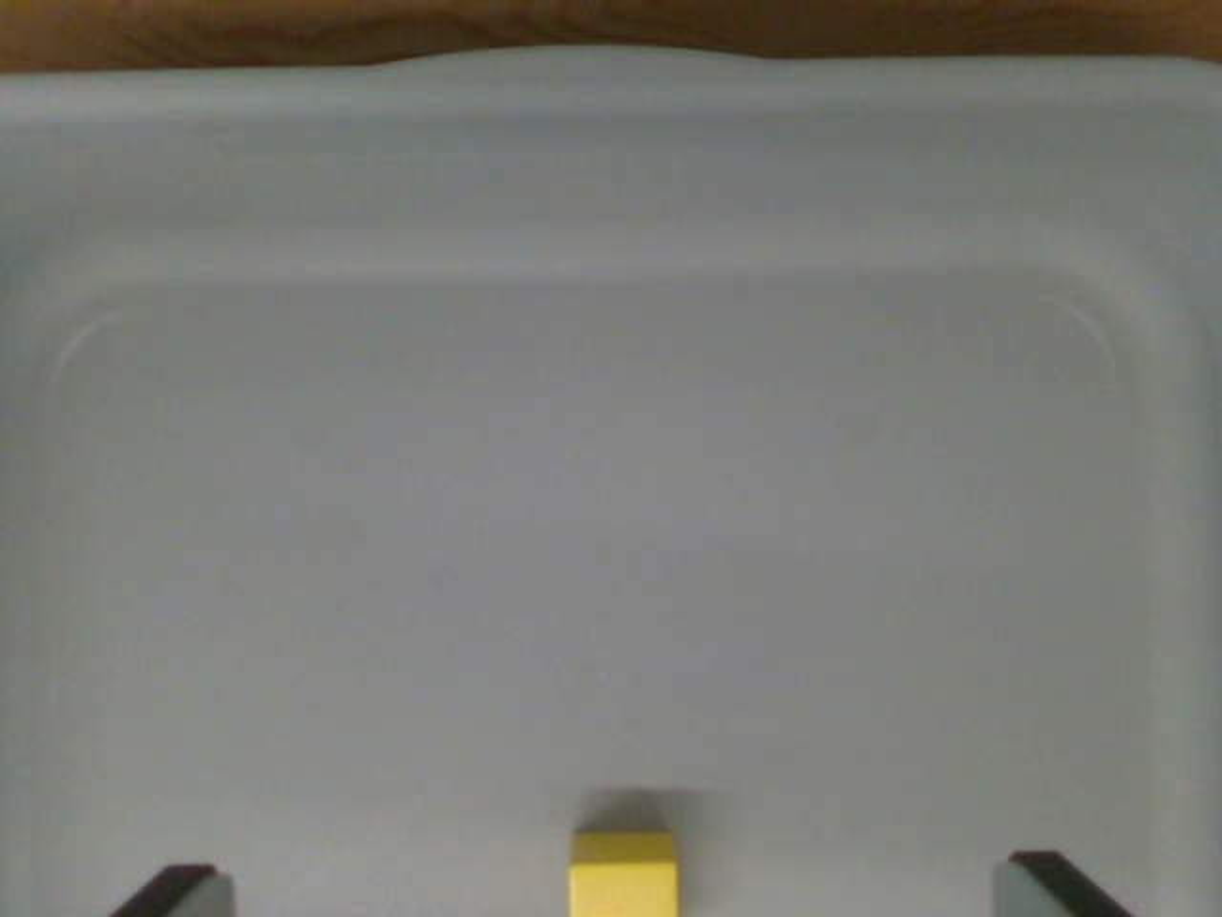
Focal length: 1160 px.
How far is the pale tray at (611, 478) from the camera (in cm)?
49.5
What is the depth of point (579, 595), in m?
0.53
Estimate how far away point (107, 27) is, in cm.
53.4
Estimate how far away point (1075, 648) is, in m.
0.53
